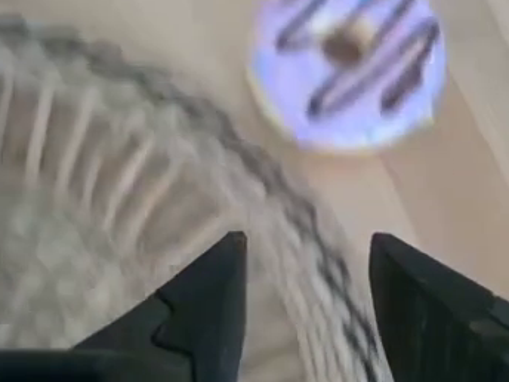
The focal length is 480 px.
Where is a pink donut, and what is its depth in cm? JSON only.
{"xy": [346, 55], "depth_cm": 19.1}
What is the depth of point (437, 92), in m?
0.193
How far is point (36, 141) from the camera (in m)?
0.203
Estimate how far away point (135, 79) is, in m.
0.210
